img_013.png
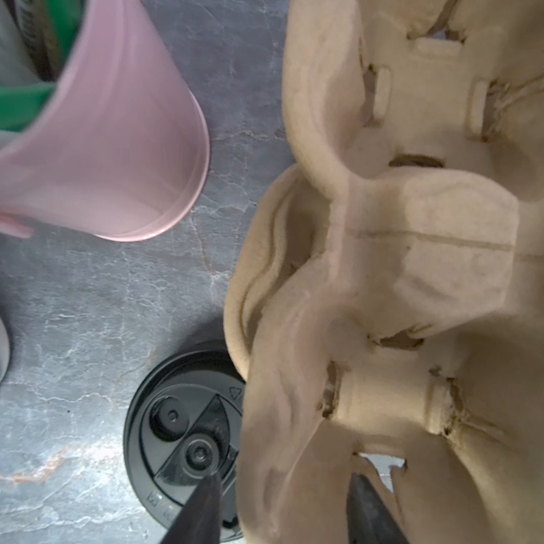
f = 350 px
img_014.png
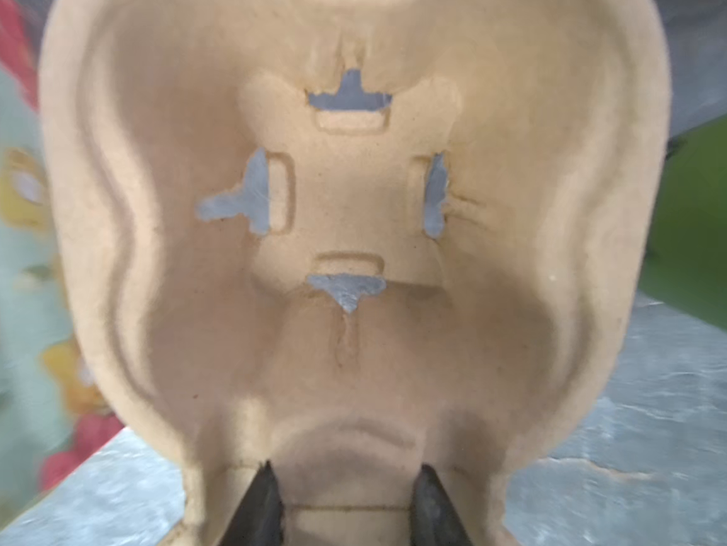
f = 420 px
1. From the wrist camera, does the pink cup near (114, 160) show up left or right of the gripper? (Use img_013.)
left
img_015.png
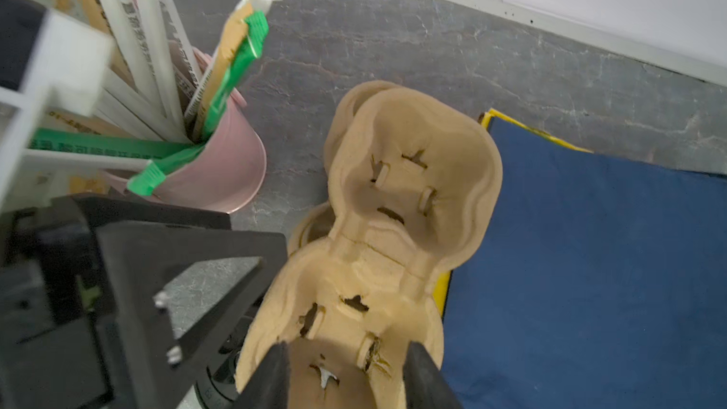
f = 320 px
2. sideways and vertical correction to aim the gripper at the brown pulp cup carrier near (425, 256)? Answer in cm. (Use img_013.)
3.9 right, then 5.5 up
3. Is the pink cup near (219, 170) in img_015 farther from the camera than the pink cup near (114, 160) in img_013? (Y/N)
Y
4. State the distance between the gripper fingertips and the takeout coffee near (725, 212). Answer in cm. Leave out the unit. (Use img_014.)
11.9
